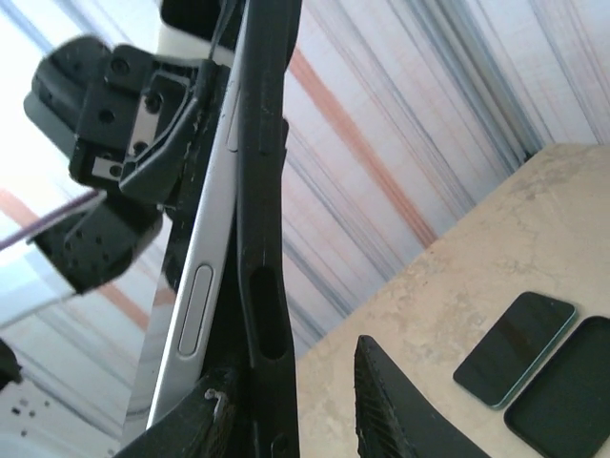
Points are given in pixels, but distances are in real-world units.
Distance (the spot at pixel (510, 329), the spot at pixel (132, 226)): 421 mm.
depth to the spot at pixel (321, 363): 649 mm.
range to the spot at pixel (132, 226): 275 mm.
farther from camera (the spot at pixel (503, 56) vs the spot at pixel (124, 414)): The spot at pixel (124, 414).
depth of the spot at pixel (380, 277): 774 mm.
